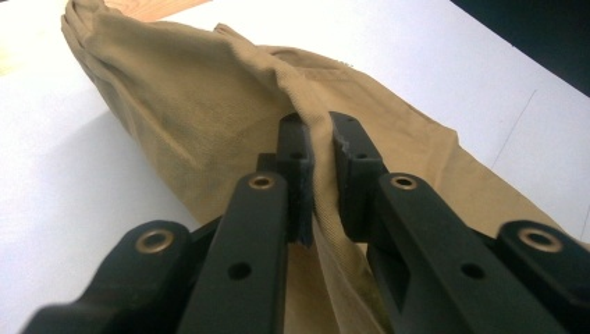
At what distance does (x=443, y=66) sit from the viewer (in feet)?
1.10

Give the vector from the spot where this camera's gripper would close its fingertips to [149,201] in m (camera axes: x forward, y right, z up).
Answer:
(0.080, -0.095, -0.026)

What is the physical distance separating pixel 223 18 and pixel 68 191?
0.20m

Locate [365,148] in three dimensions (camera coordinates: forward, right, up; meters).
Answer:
(0.093, 0.022, 0.006)

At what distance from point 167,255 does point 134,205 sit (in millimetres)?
144

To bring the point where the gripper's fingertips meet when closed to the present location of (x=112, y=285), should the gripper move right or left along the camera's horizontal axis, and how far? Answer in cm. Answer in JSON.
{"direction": "left", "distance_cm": 3.7}

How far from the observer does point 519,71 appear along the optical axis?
37.2 cm

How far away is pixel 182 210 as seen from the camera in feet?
0.62

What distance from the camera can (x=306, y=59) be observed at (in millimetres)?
260

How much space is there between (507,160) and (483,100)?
75 mm

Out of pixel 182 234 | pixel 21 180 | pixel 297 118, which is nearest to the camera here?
pixel 182 234

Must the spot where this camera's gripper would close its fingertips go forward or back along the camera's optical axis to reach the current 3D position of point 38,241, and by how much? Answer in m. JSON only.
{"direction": "forward", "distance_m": 0.055}

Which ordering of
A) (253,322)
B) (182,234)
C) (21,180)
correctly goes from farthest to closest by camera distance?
(21,180)
(182,234)
(253,322)

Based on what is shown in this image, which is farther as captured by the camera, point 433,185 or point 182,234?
point 433,185

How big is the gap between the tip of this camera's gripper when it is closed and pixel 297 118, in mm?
16

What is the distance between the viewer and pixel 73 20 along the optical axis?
0.566 ft

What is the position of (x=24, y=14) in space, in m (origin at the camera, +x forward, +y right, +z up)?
(0.254, -0.228, 0.129)

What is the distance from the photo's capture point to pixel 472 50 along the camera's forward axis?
0.37 meters

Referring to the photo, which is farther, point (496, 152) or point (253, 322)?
point (496, 152)

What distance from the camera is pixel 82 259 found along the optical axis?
0.537ft

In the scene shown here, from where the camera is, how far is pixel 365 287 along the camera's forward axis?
3.45 inches

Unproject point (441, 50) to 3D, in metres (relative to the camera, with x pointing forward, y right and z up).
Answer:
(0.349, 0.170, 0.136)

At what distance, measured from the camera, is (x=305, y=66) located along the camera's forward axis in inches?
10.19

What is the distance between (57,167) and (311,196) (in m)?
0.17

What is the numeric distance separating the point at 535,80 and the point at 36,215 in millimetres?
505

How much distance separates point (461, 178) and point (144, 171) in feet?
0.81

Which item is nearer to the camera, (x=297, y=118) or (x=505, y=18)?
(x=297, y=118)
